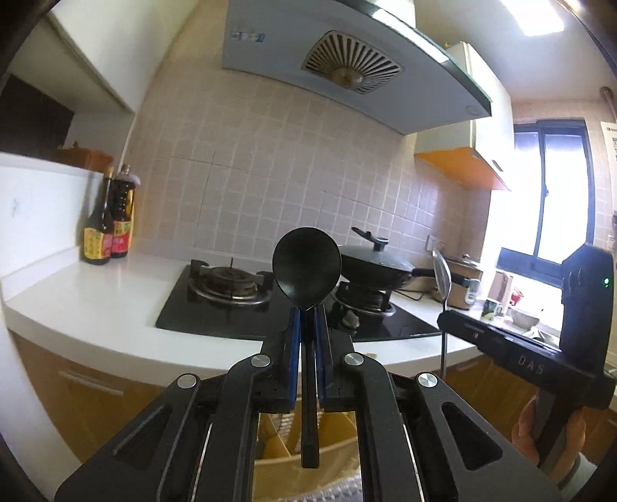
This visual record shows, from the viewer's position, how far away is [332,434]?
23.8 cm

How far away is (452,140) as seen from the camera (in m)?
0.81

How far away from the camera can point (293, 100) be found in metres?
0.80

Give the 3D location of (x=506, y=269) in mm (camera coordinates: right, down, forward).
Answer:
(1290, 88, 1139)

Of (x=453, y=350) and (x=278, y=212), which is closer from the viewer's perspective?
(x=453, y=350)

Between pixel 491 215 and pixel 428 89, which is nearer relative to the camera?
pixel 428 89

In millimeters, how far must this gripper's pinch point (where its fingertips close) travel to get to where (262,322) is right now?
364

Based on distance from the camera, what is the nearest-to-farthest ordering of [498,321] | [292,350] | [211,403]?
[211,403] → [292,350] → [498,321]

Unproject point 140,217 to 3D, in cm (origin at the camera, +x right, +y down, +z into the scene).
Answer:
(-61.6, -14.1, 70.1)

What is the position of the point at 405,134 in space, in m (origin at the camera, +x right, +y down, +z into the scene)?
(0.479, -0.599, 0.997)

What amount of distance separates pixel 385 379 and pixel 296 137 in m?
0.93

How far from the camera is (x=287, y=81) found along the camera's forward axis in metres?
0.76

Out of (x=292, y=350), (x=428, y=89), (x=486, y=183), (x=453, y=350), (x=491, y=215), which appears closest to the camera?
(x=292, y=350)

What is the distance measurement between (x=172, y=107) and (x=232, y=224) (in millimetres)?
533

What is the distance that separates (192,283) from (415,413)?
58.7 centimetres

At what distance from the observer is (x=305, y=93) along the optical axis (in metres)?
0.81

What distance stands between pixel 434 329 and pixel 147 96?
1.30 meters

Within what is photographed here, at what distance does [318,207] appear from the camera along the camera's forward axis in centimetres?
93.6

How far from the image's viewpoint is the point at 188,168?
73.4 centimetres

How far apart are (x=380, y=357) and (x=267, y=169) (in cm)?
72.7

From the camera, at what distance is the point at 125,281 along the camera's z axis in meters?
0.45

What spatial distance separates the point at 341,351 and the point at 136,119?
100.1cm

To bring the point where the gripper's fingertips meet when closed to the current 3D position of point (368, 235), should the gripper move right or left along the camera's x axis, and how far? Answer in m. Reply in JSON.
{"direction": "right", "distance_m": 0.170}

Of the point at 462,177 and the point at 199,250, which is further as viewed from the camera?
the point at 462,177

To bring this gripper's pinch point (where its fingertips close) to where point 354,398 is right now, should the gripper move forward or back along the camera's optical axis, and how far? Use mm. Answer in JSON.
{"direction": "back", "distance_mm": 59}

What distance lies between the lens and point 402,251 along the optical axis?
3.704 ft

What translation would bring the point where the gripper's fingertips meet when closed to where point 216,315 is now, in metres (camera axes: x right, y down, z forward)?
(-0.184, 0.084, 0.310)
